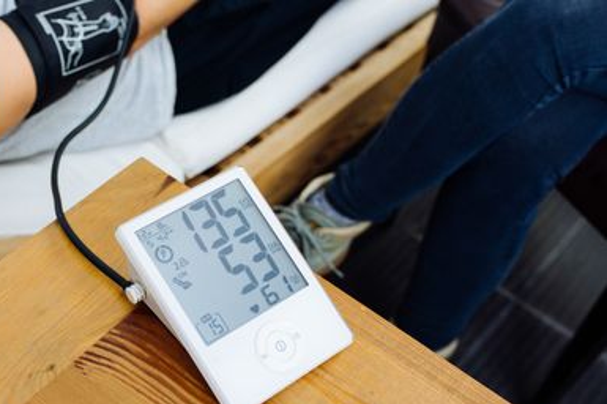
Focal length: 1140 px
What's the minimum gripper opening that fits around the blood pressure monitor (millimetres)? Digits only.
113
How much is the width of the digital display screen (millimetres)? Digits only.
93
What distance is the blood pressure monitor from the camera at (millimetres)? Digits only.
869
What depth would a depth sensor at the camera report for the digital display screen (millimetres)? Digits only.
871
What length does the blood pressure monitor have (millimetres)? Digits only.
164
